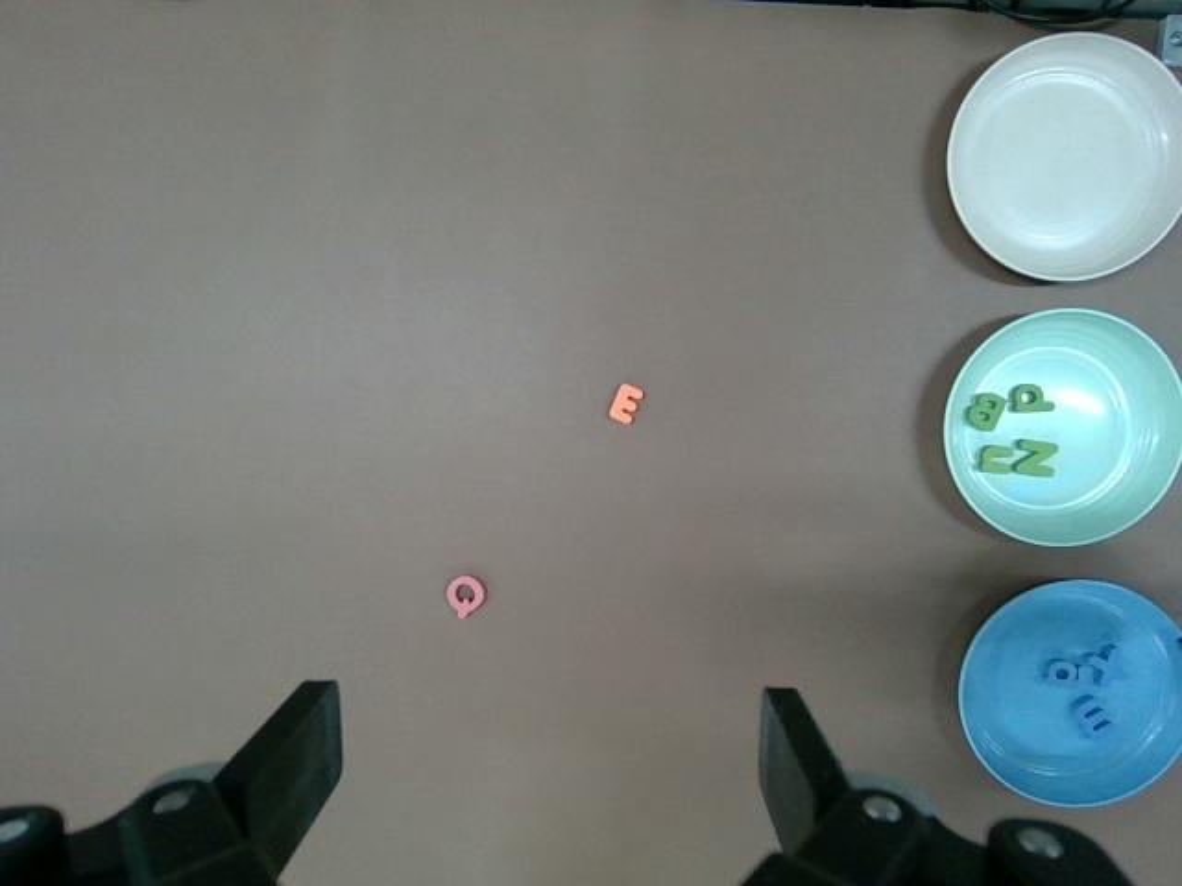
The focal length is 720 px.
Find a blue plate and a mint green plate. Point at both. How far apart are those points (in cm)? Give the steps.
Blue plate: pixel (1073, 669), depth ≈ 61.5 cm
Mint green plate: pixel (1061, 466), depth ≈ 61.0 cm
Offset across the image ≈ 17.7 cm
Depth offset = 61.5 - 61.0 = 0.5 cm
Straight-line distance = √(offset across the image² + depth offset²) = √(17.7² + 0.5²) = 17.7 cm
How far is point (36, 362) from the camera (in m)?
0.650
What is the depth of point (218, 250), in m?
0.636
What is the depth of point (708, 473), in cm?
62.9
